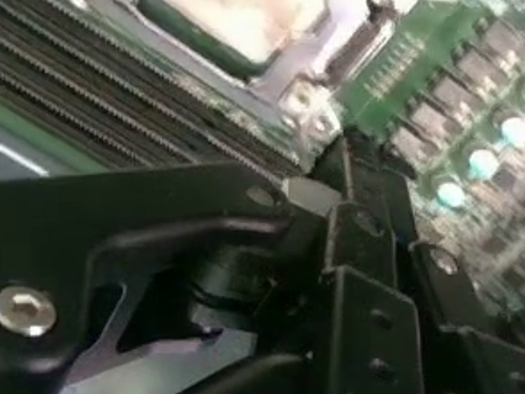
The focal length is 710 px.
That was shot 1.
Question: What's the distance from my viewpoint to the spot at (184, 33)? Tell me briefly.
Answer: Close to 20.5 centimeters.

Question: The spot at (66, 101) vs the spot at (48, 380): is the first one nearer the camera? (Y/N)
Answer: N.

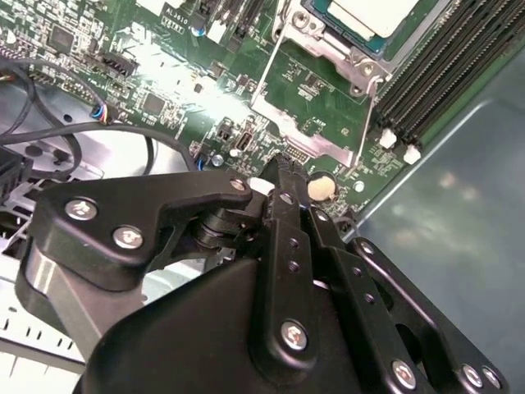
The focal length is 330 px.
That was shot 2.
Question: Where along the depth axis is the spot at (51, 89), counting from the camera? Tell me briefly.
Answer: Somewhere near 20.7 centimeters.

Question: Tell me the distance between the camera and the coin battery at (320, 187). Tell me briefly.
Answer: 22.6 centimeters.

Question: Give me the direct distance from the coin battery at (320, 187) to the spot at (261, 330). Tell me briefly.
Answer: Estimated: 17.2 centimeters.

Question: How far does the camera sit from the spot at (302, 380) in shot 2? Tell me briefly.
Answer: Depth: 6.1 centimeters.

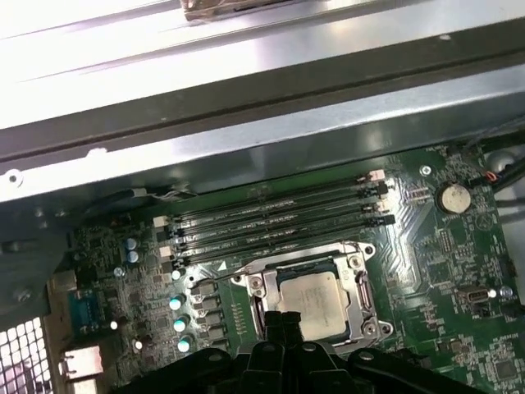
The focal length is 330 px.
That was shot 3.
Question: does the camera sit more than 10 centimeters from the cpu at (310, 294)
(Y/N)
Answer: Y.

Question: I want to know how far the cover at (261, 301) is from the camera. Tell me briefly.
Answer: Roughly 22.2 centimeters from the viewpoint.

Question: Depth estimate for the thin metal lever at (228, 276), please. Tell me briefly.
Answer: That's 22.8 centimeters.

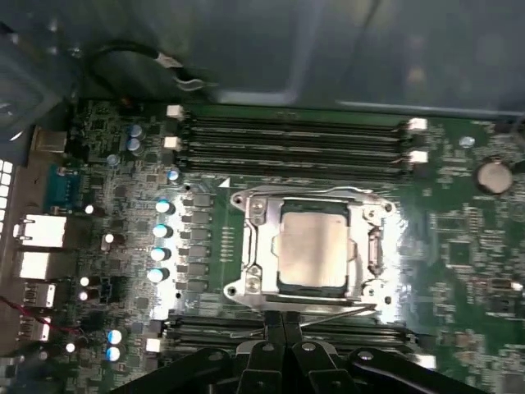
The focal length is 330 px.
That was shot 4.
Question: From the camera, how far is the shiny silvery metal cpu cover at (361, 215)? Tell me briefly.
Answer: It's 19.7 centimeters away.

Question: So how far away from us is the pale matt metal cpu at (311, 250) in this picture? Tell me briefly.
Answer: Estimated at 19.2 centimeters.

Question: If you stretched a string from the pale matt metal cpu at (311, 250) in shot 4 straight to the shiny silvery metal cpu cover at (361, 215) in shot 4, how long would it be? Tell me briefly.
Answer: The distance is about 3.8 centimeters.

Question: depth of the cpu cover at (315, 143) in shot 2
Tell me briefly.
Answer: Maybe 21.2 centimeters.

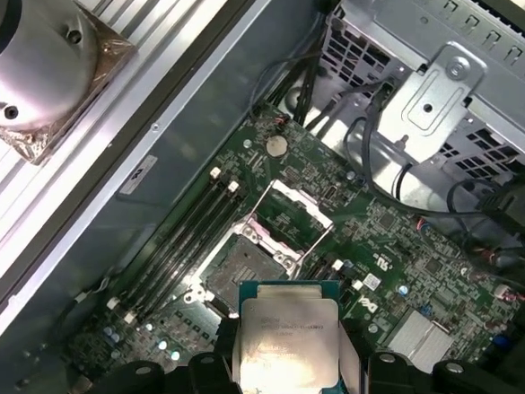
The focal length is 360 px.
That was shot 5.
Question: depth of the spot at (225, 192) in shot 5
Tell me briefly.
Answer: It's 32.9 centimeters away.

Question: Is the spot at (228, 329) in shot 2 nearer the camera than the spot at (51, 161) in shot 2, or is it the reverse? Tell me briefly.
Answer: I'd say the spot at (228, 329) in shot 2.

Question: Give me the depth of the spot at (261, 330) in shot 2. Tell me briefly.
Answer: About 6.2 centimeters.

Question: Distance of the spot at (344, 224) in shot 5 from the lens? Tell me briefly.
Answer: It's 32.7 centimeters away.

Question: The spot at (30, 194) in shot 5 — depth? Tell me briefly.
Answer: It's 36.6 centimeters away.

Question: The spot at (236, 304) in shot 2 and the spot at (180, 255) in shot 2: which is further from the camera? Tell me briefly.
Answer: Probably the spot at (180, 255) in shot 2.

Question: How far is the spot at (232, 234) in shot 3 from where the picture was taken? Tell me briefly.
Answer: Around 22.9 centimeters.

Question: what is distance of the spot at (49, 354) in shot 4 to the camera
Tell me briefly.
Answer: Its depth is about 18.4 centimeters.

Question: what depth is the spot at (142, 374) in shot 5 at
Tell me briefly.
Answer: Close to 10.3 centimeters.

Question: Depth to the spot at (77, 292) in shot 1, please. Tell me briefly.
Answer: Its depth is about 7.7 centimeters.

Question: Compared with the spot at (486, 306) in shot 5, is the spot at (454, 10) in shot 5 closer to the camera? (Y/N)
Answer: Y.

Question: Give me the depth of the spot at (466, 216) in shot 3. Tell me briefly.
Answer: 22.8 centimeters.

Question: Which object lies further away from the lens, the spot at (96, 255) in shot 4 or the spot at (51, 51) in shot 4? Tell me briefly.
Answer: The spot at (96, 255) in shot 4 is more distant.

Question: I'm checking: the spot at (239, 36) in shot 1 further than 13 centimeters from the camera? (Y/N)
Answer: Y.

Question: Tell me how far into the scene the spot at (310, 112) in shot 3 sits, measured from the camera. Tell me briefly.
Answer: 8.4 centimeters.

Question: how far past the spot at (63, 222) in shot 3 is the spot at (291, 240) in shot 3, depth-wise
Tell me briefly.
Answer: Looks like 4.3 centimeters.

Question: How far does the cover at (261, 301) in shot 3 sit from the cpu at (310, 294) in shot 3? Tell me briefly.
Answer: Best guess: 3.3 centimeters.

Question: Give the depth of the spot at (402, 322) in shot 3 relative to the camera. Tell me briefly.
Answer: It's roughly 22.5 centimeters from the lens.

